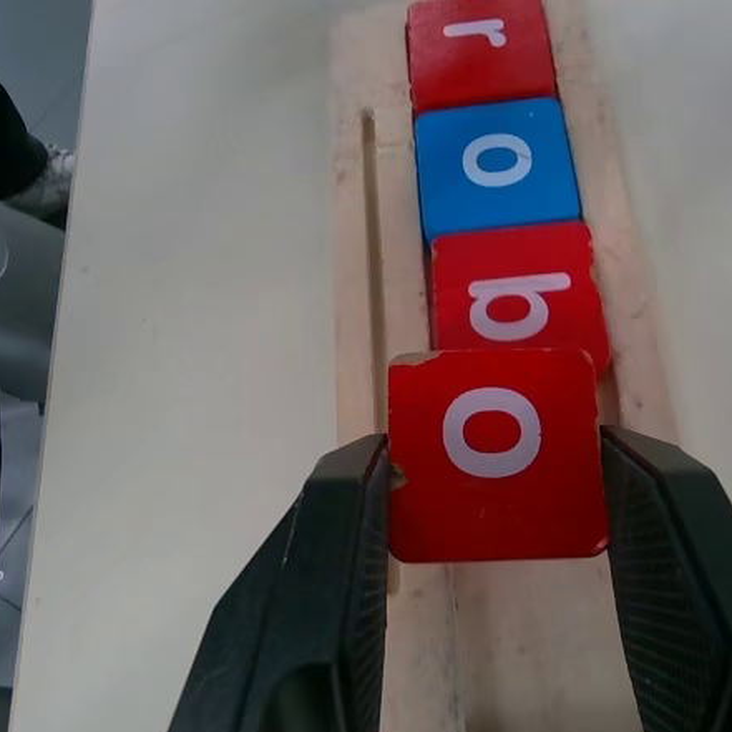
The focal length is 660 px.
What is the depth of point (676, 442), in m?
0.117
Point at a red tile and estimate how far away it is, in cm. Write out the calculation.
Position in the image: (480, 50)
Edge pixels: (409, 57), (549, 40)
Size in pixels = √((549 - 409)² + (57 - 40)²) = 141 px
Real size ≈ 3.1 cm
Depth = focal length · real size / size in pixels = 660 · 3.1 / 141 = 14.5 cm
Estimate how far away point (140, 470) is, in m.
0.137
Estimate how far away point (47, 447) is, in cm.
14.2
